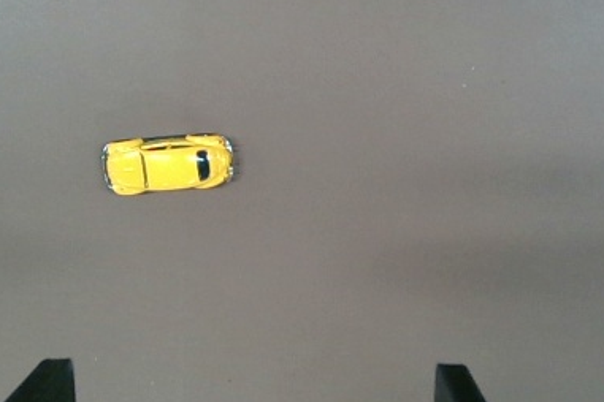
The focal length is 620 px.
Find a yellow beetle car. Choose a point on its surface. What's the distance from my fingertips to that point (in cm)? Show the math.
Where the fingertips would meet: pixel (260, 377), depth ≈ 16.4 cm
Yellow beetle car: pixel (195, 160), depth ≈ 50.6 cm
Forward = object depth − fingertip depth = 50.6 − 16.4 = 34.2 cm
Right of the fingertips ≈ -7.5 cm
Down from the fingertips ≈ -5.5 cm
Total distance = √(forward² + right² + down²) = √(34.2² + (-7.5)² + (-5.5)²) = 35.4 cm
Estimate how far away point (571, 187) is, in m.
0.547
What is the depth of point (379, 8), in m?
0.518
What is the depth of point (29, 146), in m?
0.538
